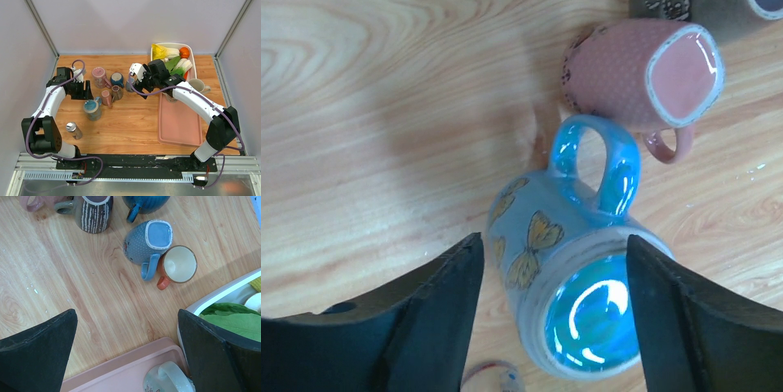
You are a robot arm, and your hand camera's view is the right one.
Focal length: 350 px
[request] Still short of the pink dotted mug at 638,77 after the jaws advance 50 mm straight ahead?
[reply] yes
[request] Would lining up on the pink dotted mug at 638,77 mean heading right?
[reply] yes
